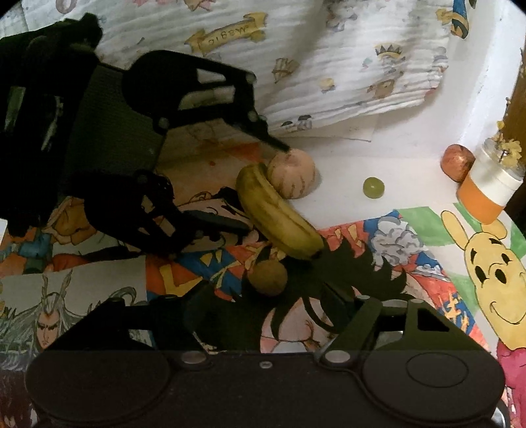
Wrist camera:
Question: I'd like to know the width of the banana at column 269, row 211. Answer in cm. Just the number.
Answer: 3.4

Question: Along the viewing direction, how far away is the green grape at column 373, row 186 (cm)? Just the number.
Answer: 26.1

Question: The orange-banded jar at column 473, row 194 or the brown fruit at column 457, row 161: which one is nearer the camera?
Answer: orange-banded jar

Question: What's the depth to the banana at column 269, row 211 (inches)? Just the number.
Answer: 8.0

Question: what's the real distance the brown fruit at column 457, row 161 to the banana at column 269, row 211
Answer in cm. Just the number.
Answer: 32.9

